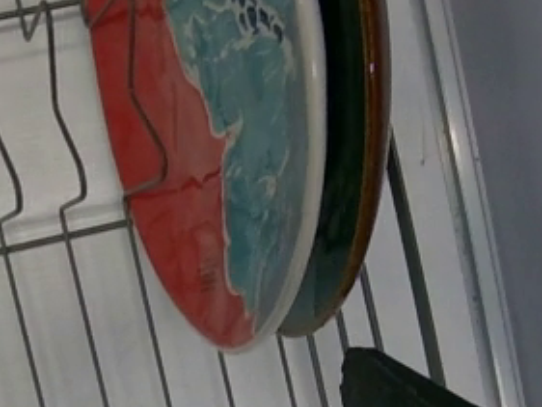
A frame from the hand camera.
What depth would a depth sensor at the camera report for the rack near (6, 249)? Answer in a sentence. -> Its depth is about 0.363 m.
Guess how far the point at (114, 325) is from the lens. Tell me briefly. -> 0.376 m or so.
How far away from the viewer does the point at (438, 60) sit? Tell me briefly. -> Maybe 0.456 m.
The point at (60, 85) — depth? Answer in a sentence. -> I'd estimate 0.374 m.
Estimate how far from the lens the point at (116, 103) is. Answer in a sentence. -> That's 0.359 m.
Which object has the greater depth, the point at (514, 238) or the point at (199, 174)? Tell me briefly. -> Farther: the point at (514, 238)
